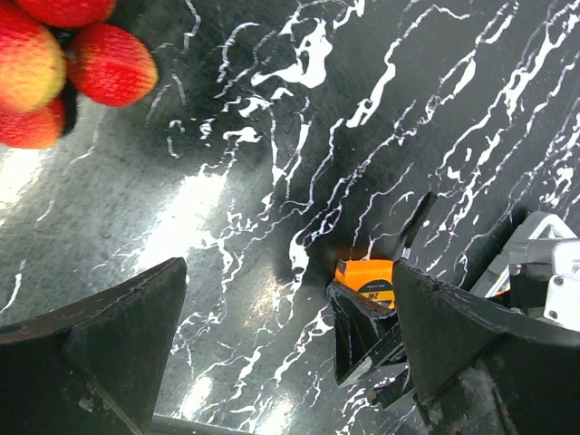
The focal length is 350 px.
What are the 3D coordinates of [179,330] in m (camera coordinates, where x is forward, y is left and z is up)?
(0.265, 0.084, -0.083)

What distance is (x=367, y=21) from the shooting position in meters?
0.23

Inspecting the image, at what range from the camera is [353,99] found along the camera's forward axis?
0.802 ft

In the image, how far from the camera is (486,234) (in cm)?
34.7

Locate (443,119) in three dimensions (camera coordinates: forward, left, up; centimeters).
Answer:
(27.7, -12.0, 8.0)

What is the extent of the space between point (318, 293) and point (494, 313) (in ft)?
0.71

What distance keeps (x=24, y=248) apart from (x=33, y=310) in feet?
0.14

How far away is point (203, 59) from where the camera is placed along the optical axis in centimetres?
20.2

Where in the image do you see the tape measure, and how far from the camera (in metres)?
(367, 279), 0.286 metres

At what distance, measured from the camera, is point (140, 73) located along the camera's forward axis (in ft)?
0.55

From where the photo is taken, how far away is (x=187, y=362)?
0.28m

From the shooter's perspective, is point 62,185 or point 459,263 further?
point 459,263

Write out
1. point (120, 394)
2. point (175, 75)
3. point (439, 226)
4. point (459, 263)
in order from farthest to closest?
point (459, 263) → point (439, 226) → point (175, 75) → point (120, 394)

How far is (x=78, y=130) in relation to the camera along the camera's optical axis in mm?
194

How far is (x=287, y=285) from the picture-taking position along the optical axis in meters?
0.28

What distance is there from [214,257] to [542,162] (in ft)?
1.05

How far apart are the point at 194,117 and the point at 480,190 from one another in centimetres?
25.9

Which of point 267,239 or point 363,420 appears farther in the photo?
point 363,420
